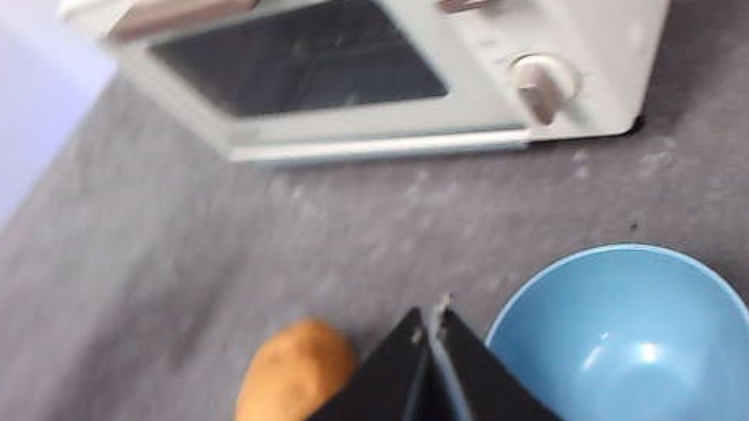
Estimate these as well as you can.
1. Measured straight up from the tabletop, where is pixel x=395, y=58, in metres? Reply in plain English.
It's 0.105 meters up.
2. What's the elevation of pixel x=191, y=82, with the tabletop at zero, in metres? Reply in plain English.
Its height is 0.112 meters.
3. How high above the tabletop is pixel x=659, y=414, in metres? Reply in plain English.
It's 0.000 meters up.
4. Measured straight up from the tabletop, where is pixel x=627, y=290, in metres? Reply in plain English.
It's 0.030 meters up.
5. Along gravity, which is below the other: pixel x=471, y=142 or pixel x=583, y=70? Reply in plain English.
It's pixel x=471, y=142.
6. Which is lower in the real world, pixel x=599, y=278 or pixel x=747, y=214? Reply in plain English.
It's pixel x=747, y=214.
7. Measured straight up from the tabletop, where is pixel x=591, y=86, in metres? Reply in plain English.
It's 0.068 meters up.
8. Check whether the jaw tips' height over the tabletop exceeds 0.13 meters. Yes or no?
Yes
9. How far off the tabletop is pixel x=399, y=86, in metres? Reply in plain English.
Its height is 0.082 meters.
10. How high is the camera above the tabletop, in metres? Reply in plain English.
The camera is at 0.325 meters.
